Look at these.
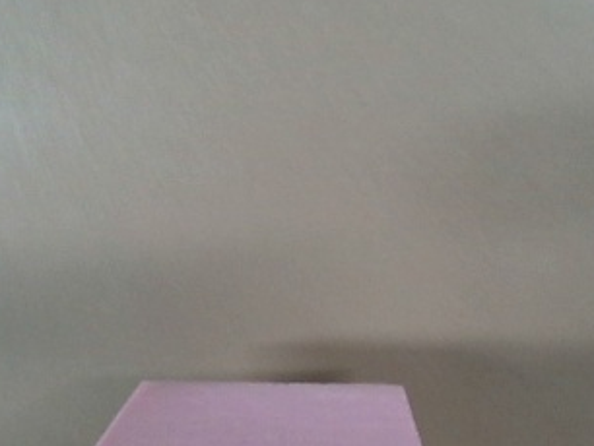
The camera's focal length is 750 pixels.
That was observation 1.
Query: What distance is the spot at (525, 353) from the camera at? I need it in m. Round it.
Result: Looks like 0.20 m.
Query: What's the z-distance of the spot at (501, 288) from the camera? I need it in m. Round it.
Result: It's about 0.20 m away.
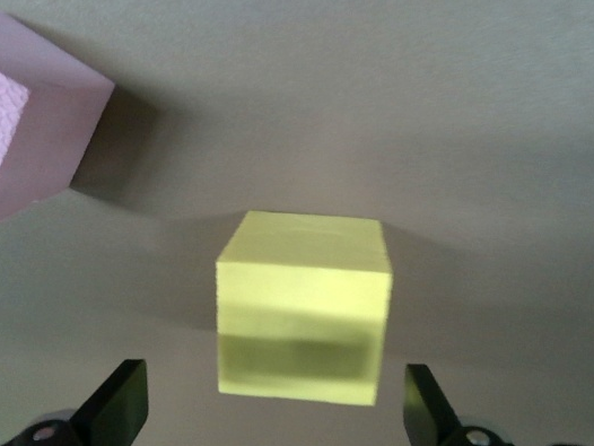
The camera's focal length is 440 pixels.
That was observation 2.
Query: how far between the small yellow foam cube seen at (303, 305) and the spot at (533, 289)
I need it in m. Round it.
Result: Straight line: 0.13 m.
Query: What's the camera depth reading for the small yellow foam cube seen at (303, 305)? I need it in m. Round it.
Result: Roughly 0.16 m.
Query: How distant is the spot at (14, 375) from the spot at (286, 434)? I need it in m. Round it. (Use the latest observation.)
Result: Best guess: 0.17 m.
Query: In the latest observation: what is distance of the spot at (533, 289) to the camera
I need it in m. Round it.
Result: 0.21 m, roughly.
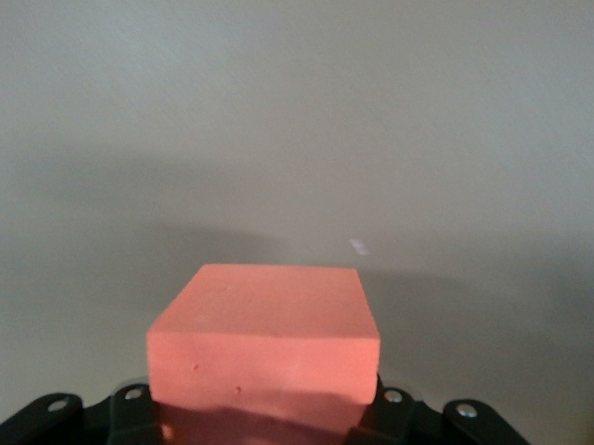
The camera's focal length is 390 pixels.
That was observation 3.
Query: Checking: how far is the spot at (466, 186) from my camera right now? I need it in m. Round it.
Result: Approximately 0.25 m.
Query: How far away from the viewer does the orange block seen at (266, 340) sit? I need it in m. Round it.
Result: Somewhere near 0.10 m.
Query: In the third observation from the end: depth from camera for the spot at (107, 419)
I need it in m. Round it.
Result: Estimated at 0.22 m.
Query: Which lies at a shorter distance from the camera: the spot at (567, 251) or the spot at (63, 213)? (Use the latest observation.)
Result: That would be the spot at (567, 251).
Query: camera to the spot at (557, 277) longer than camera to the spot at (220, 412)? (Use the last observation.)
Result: Yes.
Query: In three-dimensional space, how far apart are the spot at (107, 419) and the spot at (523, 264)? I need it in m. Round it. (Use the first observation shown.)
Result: My estimate is 0.13 m.
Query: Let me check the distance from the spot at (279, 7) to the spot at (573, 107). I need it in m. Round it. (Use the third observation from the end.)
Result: About 0.08 m apart.
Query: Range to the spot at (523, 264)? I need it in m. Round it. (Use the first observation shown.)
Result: Depth: 0.20 m.
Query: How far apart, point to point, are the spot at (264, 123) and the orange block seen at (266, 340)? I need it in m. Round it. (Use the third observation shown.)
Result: approx 0.18 m
